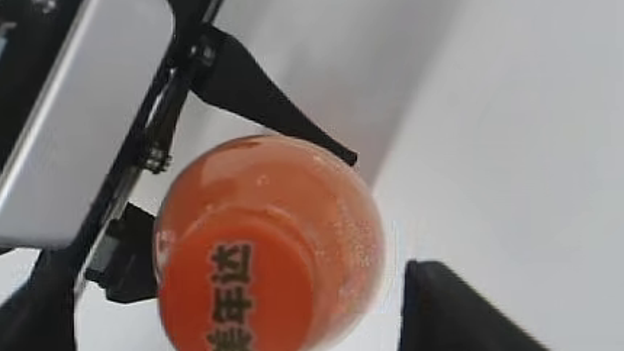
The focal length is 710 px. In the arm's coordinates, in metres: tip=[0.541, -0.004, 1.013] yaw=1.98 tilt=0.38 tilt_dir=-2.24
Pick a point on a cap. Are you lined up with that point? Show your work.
Cap: pixel (237, 295)
Going straight down, the gripper lands at: (244, 310)
Offset right in the image ≈ -0.002 m
Offset up in the image ≈ 0.003 m
Image right, in the arm's axes = (cos(yaw), sin(yaw)) = (cos(1.98), sin(1.98)) = (-0.398, 0.917)
Image up, in the arm's axes = (-sin(yaw), cos(yaw)) = (-0.917, -0.398)
Move = offset right * image right + offset up * image up = -0.002 * (-0.398, 0.917) + 0.003 * (-0.917, -0.398) = (-0.002, -0.003) m
New position = tip + move = (0.541, -0.004) + (-0.002, -0.003) = (0.539, -0.007) m
Length of the move = sqrt((-0.002)^2 + (-0.003)^2) = 0.004 m
Lined up (within 0.02 m)? 0.004 < 0.02, so yes
